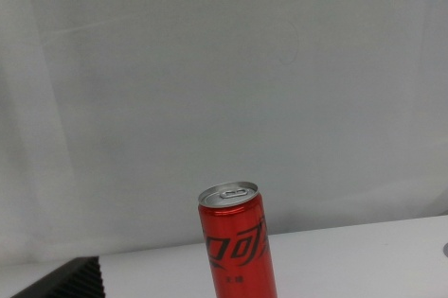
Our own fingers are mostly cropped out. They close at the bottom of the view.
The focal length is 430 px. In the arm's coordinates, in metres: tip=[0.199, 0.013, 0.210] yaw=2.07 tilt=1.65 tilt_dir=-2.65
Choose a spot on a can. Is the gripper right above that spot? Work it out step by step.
Can: pixel (241, 260)
Spot straight below the gripper: below the image
Gap right in the image ≈ -0.041 m
Gap up in the image ≈ 0.219 m
Image right, in the arm's axes = (cos(yaw), sin(yaw)) = (cos(2.07), sin(2.07)) = (-0.479, 0.878)
Image up, in the arm's axes = (-sin(yaw), cos(yaw)) = (-0.878, -0.479)
Move = gap right · image right + gap up · image up = -0.041 · (-0.479, 0.878) + 0.219 · (-0.878, -0.479) = (-0.173, -0.141) m
Goal = tip + move = (0.199, 0.013) + (-0.173, -0.141) = (0.026, -0.128) m
Distance to move = √((-0.173)² + (-0.141)²) = 0.223 m
Lined up (within 0.02 m)? 0.223 ≥ 0.02, so no
